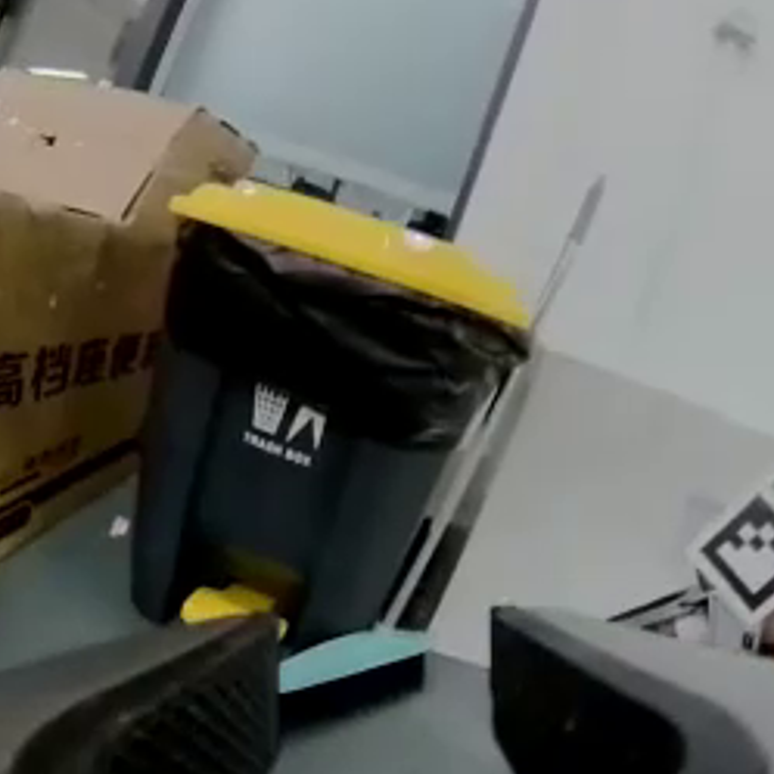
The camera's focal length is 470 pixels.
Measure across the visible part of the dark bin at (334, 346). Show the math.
Real size ≈ 33.0 cm
Opposite edges: (152, 401), (457, 441)
Apparent size = √((457 - 152)² + (441 - 401)²) = 308 px
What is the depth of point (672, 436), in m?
0.576
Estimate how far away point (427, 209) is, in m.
1.103
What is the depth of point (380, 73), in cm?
104.7
